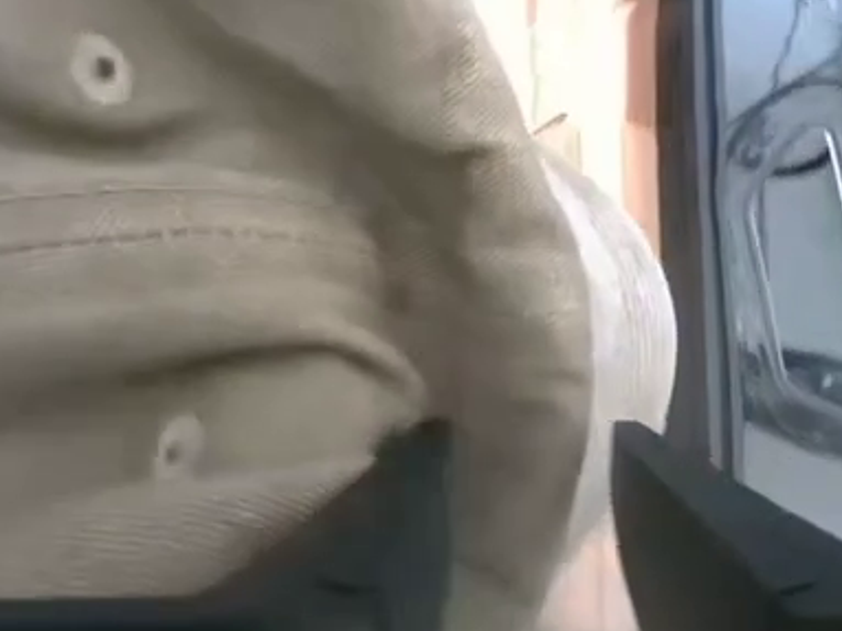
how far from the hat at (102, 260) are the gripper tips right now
Around 6.8cm.
